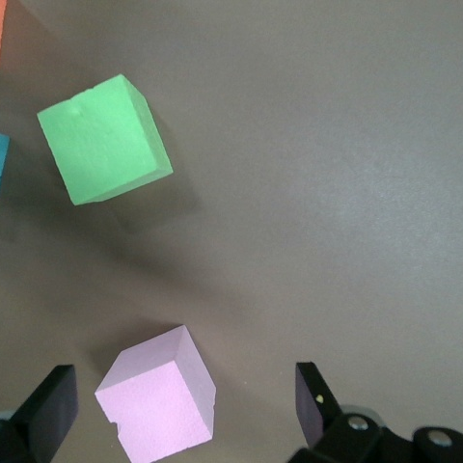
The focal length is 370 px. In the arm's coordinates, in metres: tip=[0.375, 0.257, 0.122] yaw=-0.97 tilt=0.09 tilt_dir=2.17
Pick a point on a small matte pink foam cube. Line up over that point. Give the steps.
Small matte pink foam cube: at (156, 403)
Where the gripper would land: (211, 290)
Offset right in the image ≈ -0.030 m
Offset up in the image ≈ -0.057 m
Image right, in the arm's axes = (cos(yaw), sin(yaw)) = (cos(-0.97), sin(-0.97)) = (0.565, -0.825)
Image up, in the arm's axes = (-sin(yaw), cos(yaw)) = (0.825, 0.565)
Move = offset right × image right + offset up × image up = -0.030 × (0.565, -0.825) + (-0.057) × (0.825, 0.565) = (-0.064, -0.007) m
New position = tip + move = (0.375, 0.257) + (-0.064, -0.007) = (0.311, 0.250) m
Length of the move = √((-0.064)² + (-0.007)²) = 0.064 m
Lined up already (within 0.02 m)? 0.064 ≥ 0.02, so no
